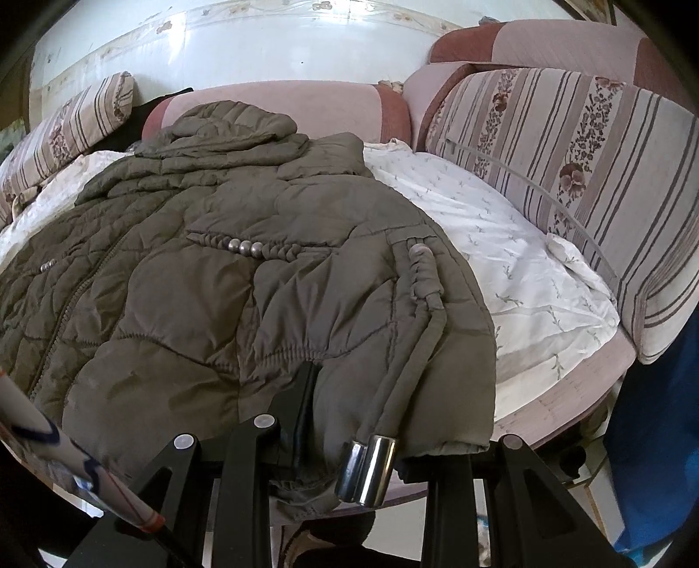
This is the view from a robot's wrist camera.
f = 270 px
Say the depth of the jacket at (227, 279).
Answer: 15.1 cm
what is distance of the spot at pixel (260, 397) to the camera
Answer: 11.1 cm
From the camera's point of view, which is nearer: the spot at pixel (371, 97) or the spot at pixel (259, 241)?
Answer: The spot at pixel (259, 241)
